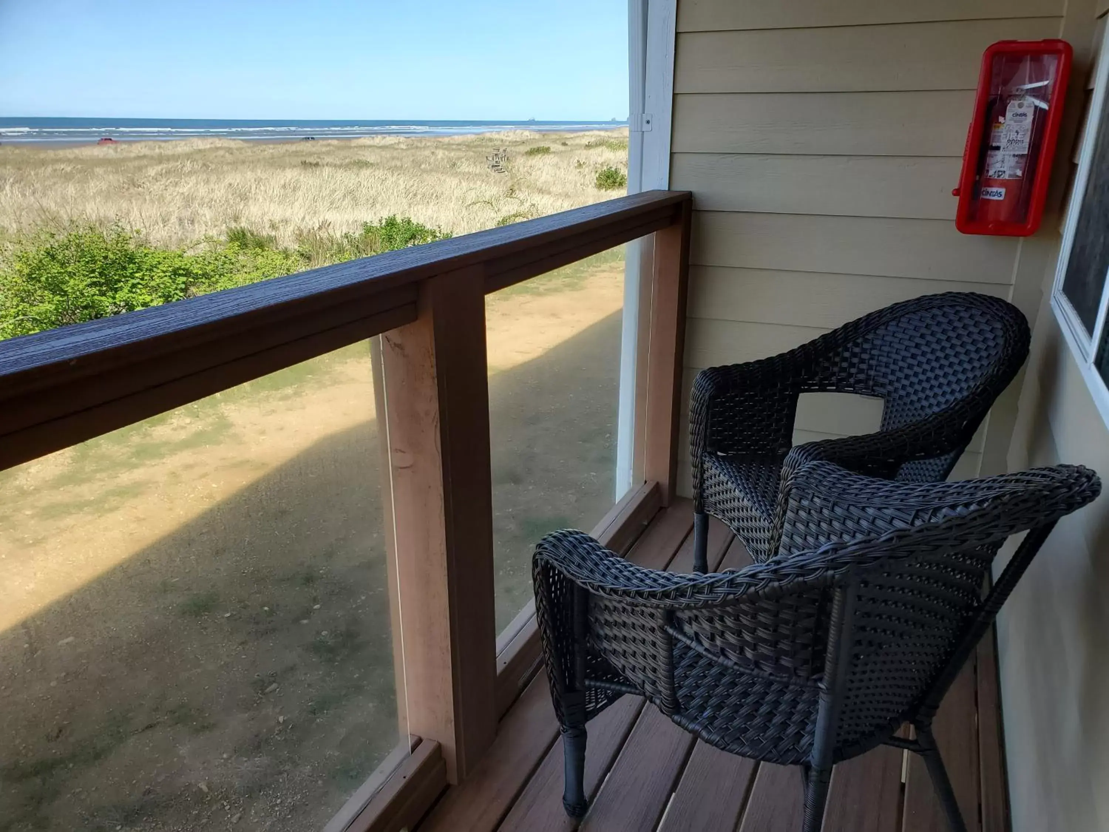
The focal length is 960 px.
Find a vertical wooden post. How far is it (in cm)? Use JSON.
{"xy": [444, 516], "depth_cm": 172.3}
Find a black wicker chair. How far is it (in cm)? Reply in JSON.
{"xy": [860, 359], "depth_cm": 236.9}
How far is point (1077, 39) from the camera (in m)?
2.219
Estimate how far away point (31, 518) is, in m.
1.214
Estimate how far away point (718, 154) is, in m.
2.667
